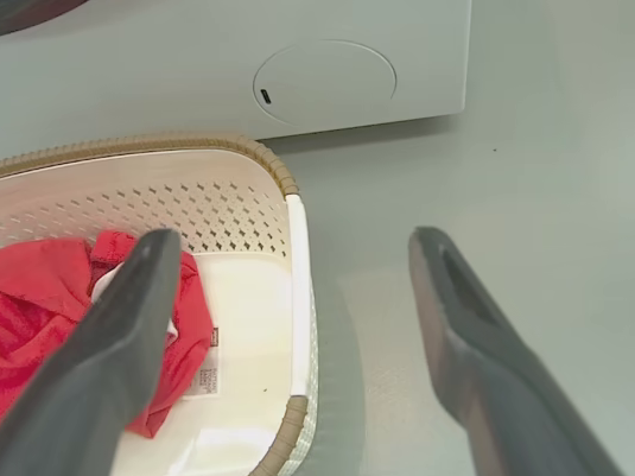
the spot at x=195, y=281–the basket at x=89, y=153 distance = 13.5 cm
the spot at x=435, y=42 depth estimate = 41.0 cm
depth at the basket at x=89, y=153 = 39.1 cm
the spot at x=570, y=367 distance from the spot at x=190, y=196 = 29.3 cm
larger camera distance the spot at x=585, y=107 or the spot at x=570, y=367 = The spot at x=585, y=107
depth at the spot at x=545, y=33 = 53.9 cm
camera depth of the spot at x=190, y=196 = 42.1 cm
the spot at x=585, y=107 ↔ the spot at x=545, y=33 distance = 9.2 cm
